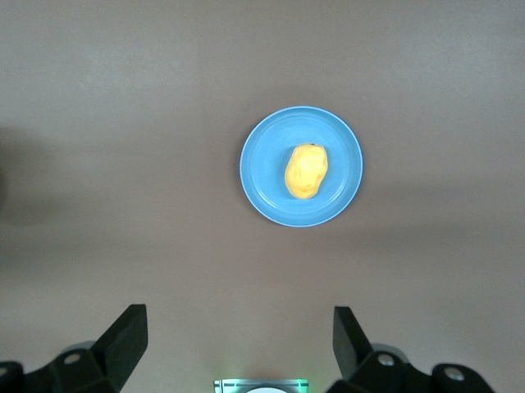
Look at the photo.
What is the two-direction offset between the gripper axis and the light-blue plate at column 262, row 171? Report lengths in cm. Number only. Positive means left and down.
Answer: (-1.2, -6.0)
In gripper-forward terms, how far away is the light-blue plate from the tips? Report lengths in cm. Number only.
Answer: 37.7
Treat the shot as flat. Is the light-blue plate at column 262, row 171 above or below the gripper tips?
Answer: above
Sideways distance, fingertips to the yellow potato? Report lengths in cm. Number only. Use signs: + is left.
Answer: -7.8
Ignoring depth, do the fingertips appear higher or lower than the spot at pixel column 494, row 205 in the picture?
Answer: lower
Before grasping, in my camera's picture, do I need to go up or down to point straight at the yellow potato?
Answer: up
